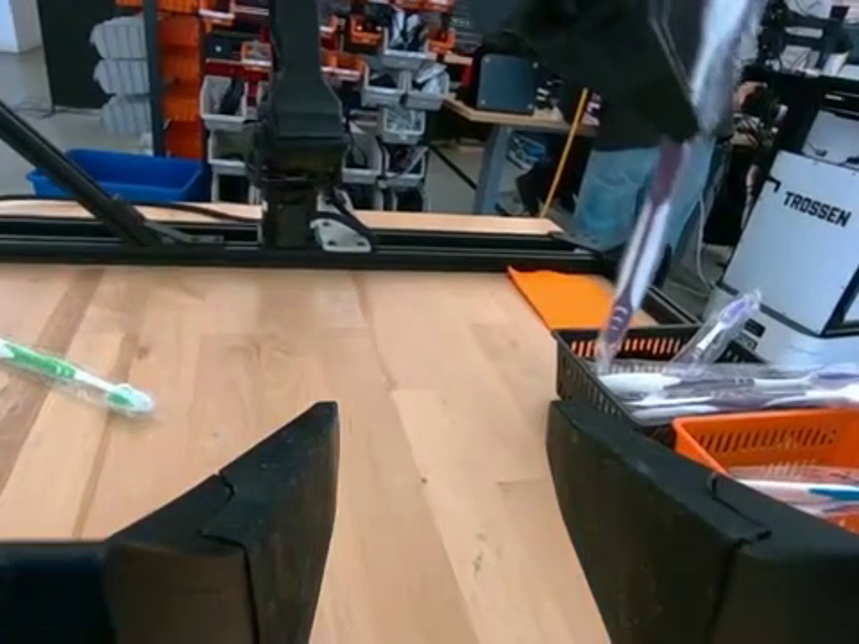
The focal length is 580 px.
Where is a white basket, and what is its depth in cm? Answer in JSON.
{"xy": [119, 34], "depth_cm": 217.4}
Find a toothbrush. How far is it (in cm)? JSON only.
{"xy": [122, 396], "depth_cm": 36.9}
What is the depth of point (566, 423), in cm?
9.6
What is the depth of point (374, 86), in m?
2.00
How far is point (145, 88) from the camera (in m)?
2.26
